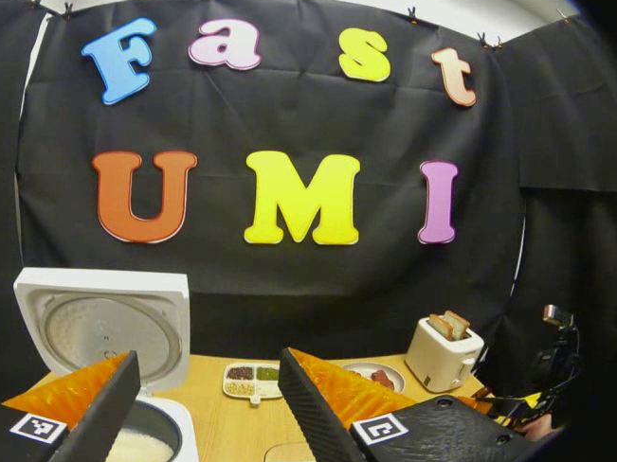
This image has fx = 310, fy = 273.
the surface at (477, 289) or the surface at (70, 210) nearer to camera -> The surface at (70, 210)
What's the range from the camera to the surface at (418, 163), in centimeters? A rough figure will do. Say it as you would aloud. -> Eighty-six centimetres
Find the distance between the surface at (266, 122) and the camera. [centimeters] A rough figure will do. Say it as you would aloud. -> Eighty centimetres
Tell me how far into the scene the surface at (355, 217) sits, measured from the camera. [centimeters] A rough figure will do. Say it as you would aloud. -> Eighty-six centimetres
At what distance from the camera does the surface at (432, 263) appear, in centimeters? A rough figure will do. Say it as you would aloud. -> Eighty-eight centimetres
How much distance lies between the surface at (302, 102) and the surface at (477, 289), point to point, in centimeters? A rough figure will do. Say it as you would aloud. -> Eighty-six centimetres
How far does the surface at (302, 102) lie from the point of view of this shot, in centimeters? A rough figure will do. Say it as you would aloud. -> Eighty-one centimetres
